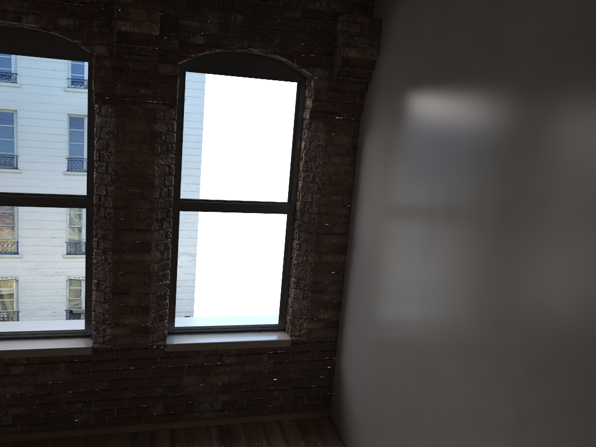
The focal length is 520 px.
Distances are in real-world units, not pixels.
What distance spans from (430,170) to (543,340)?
113 centimetres

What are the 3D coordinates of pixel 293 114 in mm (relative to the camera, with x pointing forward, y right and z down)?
(3916, -38, -648)

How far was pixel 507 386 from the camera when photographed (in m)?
2.15

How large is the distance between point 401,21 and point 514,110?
52.1 inches

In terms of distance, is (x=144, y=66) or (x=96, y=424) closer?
(x=144, y=66)

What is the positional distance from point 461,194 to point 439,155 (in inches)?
12.1

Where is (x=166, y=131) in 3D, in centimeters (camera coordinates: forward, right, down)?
(356, -91, -47)

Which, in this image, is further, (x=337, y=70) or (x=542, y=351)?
(x=337, y=70)

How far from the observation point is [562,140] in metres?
1.91

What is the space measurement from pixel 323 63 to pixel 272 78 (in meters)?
0.41

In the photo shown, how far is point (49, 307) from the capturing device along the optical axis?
372cm

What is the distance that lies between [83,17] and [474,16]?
2.33 metres

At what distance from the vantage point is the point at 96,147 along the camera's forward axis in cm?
349

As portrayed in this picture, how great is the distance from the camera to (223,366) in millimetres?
3955

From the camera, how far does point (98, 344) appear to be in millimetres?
3722

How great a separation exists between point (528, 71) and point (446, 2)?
841 millimetres

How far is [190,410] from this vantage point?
156 inches

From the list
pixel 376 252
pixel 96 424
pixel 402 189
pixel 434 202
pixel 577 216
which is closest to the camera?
pixel 577 216

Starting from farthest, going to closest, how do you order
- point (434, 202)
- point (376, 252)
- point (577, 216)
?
point (376, 252) → point (434, 202) → point (577, 216)

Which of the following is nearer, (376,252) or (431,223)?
(431,223)

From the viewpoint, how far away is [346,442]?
3.90m

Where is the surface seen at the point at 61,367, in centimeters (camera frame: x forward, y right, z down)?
(365, -167, 119)

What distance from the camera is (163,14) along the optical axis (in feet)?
11.0
